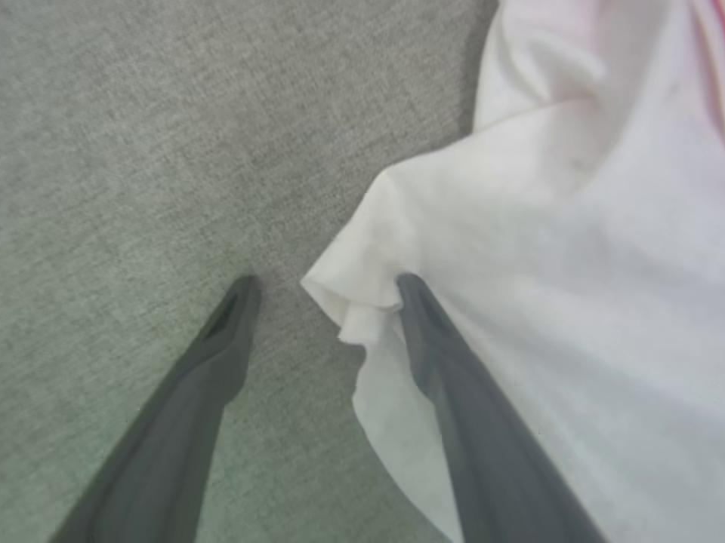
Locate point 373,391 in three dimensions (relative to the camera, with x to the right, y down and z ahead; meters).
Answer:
(0.003, 0.031, 0.096)

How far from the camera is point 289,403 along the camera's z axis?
0.094 m

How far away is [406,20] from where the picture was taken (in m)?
0.088

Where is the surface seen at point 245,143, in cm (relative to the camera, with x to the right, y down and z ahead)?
(-2.8, -3.1, 8.7)

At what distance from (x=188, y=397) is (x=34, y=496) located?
69 mm

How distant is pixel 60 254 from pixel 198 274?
0.113 ft

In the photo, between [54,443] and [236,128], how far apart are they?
0.304 feet

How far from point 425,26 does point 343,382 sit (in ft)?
0.299

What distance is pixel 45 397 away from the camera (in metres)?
0.088

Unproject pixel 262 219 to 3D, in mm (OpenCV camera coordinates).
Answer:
(-24, -13, 89)

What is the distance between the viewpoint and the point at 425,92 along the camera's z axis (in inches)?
3.55

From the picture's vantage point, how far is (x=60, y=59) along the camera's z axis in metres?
0.082

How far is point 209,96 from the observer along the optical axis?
8.6 centimetres

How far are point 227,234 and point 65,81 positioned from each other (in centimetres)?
5.5

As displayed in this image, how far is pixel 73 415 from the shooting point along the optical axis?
8.9 centimetres

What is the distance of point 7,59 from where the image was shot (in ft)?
0.267

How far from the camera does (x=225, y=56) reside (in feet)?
0.280
